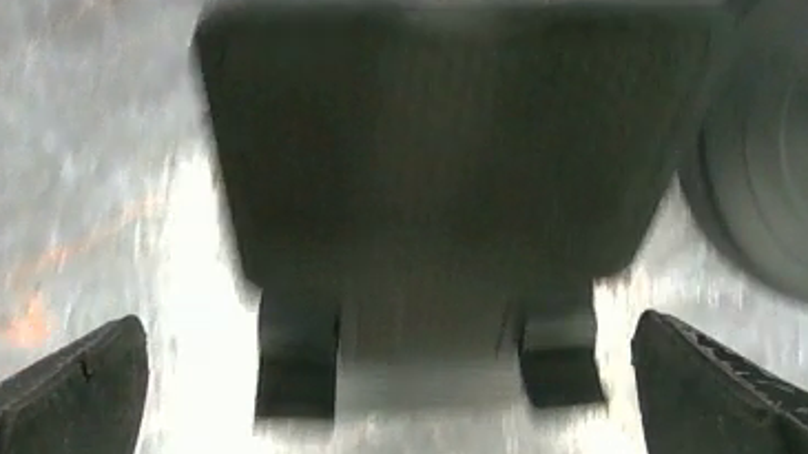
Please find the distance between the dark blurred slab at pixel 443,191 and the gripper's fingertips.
3.7 centimetres
